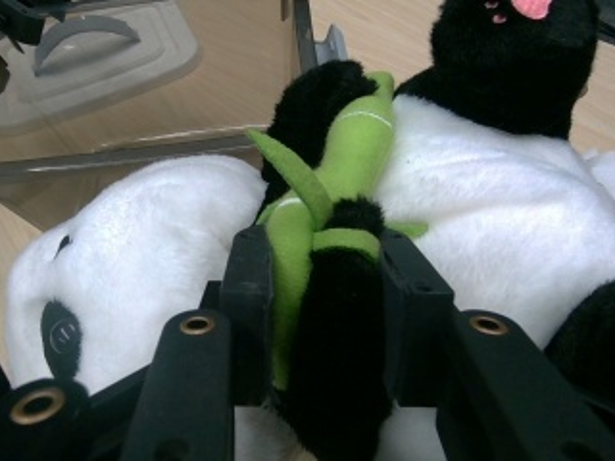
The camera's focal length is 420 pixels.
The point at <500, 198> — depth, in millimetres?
The point at <500, 198> sits about 94 mm away.

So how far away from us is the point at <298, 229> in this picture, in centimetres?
About 9.1 cm from the camera.

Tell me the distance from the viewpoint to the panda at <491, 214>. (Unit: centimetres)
Roughly 9.3 cm from the viewpoint.

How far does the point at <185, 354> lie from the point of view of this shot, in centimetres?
Maybe 5.9 cm.

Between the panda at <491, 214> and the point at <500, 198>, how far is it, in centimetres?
The distance is about 0.4 cm.

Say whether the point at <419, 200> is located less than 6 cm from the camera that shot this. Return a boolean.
false

